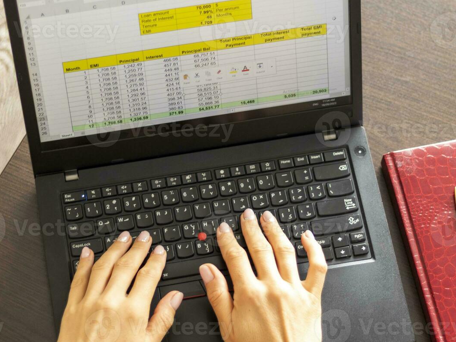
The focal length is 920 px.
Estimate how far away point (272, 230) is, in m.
0.878
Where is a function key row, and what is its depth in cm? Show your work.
Location: (218, 174)
Edges: (62, 197), (345, 156)
Size in the image = sqrt((345 - 62)^2 + (197 - 156)^2) = 286 px
Real size: about 28.1 cm
Depth = focal length * real size / size in the image = 920 * 28.1 / 286 = 90.4 cm
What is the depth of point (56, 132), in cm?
88.3
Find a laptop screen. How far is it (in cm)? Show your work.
Location: (189, 46)
Edges: (29, 69), (347, 24)
Size in the image = sqrt((347 - 29)^2 + (69 - 24)^2) = 321 px
Real size: about 30.4 cm
Depth = focal length * real size / size in the image = 920 * 30.4 / 321 = 87.1 cm
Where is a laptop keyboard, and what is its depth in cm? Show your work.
Location: (224, 201)
Edges: (67, 222), (357, 201)
Size in the image = sqrt((357 - 67)^2 + (222 - 201)^2) = 291 px
Real size: about 28.2 cm
Depth = focal length * real size / size in the image = 920 * 28.2 / 291 = 89.2 cm
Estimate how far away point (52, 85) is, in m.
0.864
